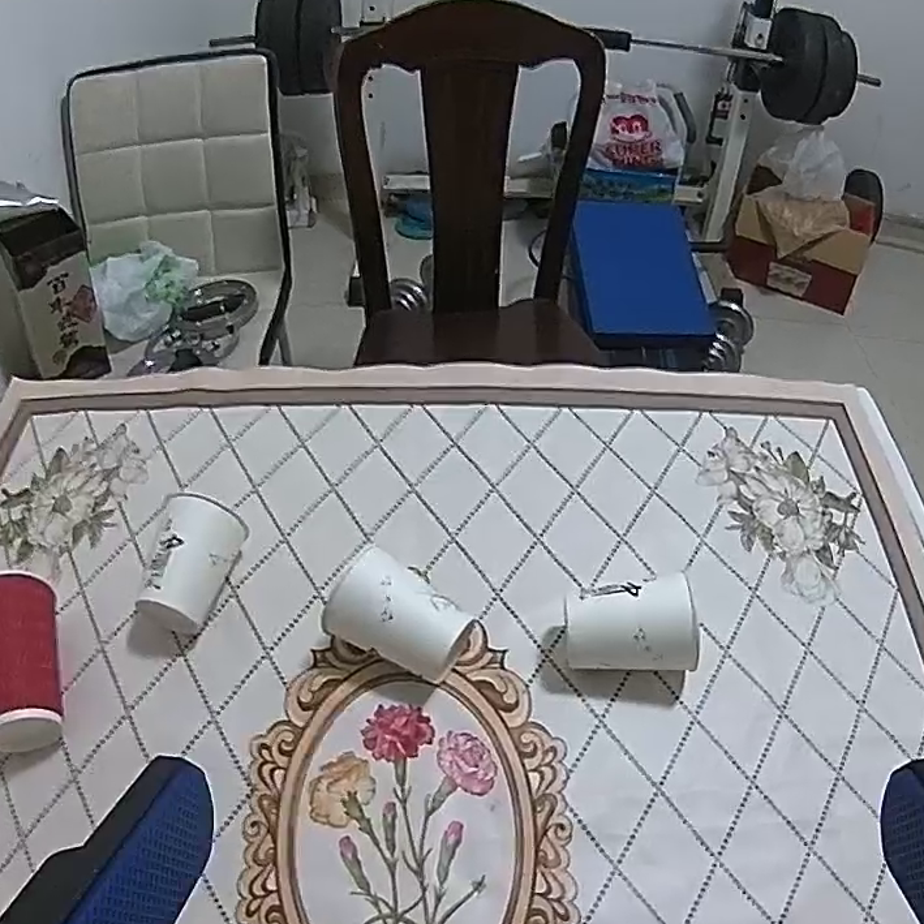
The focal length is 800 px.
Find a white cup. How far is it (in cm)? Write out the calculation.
Pixel: (400, 614)
Edges: (335, 582), (462, 655)
Size in pixels = sqrt((462 - 335)**2 + (655 - 582)**2) = 146 px
Real size ~ 9.7 cm
Depth = focal length * real size / size in pixels = 800 * 9.7 / 146 = 53.2 cm
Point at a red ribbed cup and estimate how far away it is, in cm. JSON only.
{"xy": [12, 662], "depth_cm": 45.6}
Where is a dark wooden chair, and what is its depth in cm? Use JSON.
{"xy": [468, 184], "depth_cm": 120.7}
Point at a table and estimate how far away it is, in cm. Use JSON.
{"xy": [683, 888], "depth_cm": 47.8}
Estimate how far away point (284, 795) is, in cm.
49.2
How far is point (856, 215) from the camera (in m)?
2.072
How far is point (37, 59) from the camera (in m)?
0.972
